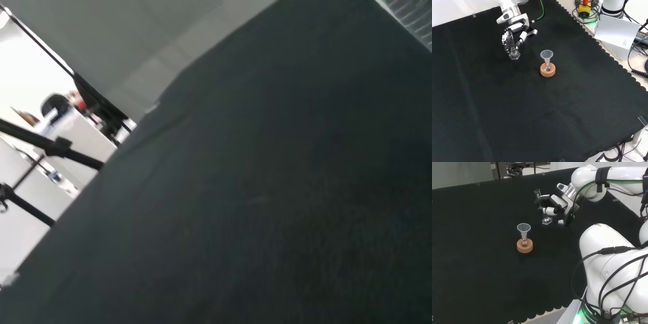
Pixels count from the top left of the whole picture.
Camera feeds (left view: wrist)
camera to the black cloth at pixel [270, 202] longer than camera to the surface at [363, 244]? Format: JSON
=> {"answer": true}
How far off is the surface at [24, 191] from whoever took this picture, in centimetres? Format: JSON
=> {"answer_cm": 285.2}
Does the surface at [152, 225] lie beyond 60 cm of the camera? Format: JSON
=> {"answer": false}
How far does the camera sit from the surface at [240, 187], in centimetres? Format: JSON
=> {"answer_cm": 30.8}
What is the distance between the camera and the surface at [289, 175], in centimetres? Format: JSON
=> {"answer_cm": 27.2}
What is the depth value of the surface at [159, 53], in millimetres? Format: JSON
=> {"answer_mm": 1940}
